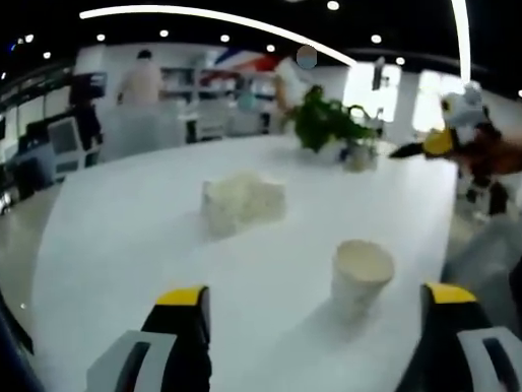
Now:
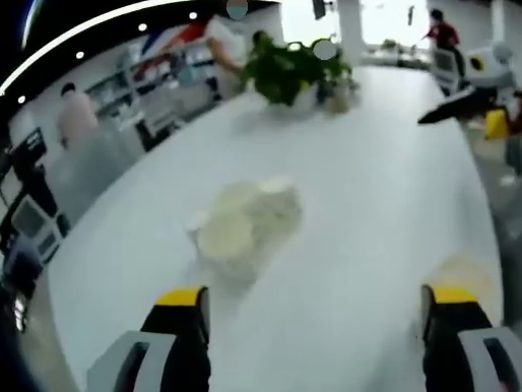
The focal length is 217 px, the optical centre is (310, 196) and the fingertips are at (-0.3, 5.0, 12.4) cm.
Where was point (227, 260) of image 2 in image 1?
[220, 204]
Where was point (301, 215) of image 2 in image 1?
[284, 213]
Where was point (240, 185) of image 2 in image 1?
[251, 175]
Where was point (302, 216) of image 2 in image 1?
[285, 214]
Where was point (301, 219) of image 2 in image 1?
[284, 215]
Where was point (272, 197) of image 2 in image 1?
[268, 187]
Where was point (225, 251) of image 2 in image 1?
[222, 199]
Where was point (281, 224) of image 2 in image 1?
[267, 212]
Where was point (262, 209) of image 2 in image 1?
[258, 193]
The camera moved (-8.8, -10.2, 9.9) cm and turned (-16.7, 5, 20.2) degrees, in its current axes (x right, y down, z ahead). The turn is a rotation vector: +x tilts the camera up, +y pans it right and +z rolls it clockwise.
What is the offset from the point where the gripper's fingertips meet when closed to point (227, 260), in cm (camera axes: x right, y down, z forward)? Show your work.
Match in image 1: (220, 204)
Lens distortion: small
Corrected for the turn = (220, 204) rotated by (16.7, -5, -20.2) degrees = (194, 176)
Parallax in y = 176 - 260 = -84 px
Pixels from centre = 176 - 196 = -20 px
Depth = (focal length * move down - pixels from centre * move ahead) / parallax = (217 * (-10.2) - (-20) * 9.9) / (-84) = (-2213.4 - (-198)) / (-84) = -2015.4 / (-84) = 24.0 cm
Right of the camera ≈ -9.9 cm
Down from the camera ≈ 7.7 cm
Offset = (right, down, depth) - fingertips = (-9.9, 7.7, 24.0) - (-0.3, 5.0, 12.4) = (-9.6, 2.7, 11.6) cm
Would the fingertips close on that exact spot? no
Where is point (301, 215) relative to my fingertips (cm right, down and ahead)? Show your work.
Match in image 1: (284, 213)
Lens distortion: small
Corrected for the turn = (284, 213) rotated by (16.7, -5, -20.2) degrees = (261, 162)
Parallax in y = 162 - 215 = -53 px
Pixels from centre = 162 - 196 = -34 px
Depth = (focal length * move down - pixels from centre * move ahead) / parallax = (217 * (-10.2) - (-34) * 9.9) / (-53) = (-2213.4 - (-336.6)) / (-53) = -1876.8 / (-53) = 35.4 cm
Right of the camera = (x - centre x) * depth / focal length = (301 - 310) * 35.4 / 217 = -1.5 cm
Down from the camera = (y - centre y) * depth / focal length = (215 - 196) * 35.4 / 217 = 3.1 cm
Offset = (right, down, depth) - fingertips = (-1.5, 3.1, 35.4) - (-0.3, 5.0, 12.4) = (-1.2, -1.9, 23.0) cm
Would the fingertips close on that exact spot? no
